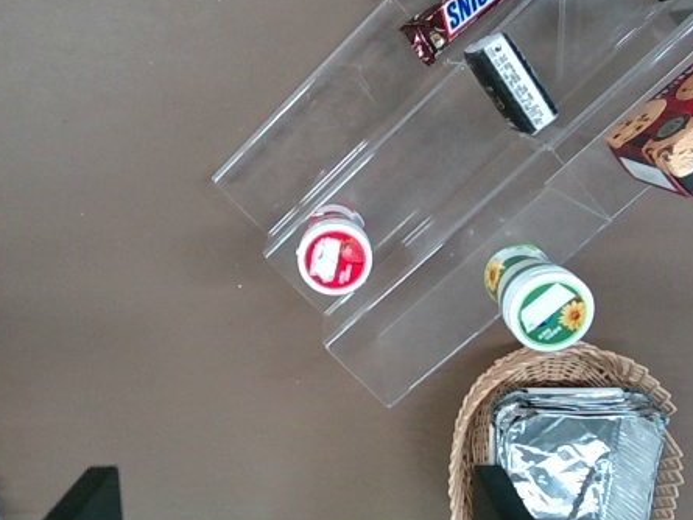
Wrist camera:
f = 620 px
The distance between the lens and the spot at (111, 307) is 0.62m.
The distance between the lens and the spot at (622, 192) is 0.48m.
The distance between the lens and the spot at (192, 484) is 0.68m.
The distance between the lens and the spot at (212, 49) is 0.55m.
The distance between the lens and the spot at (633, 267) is 0.61m.
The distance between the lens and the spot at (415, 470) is 0.68m.
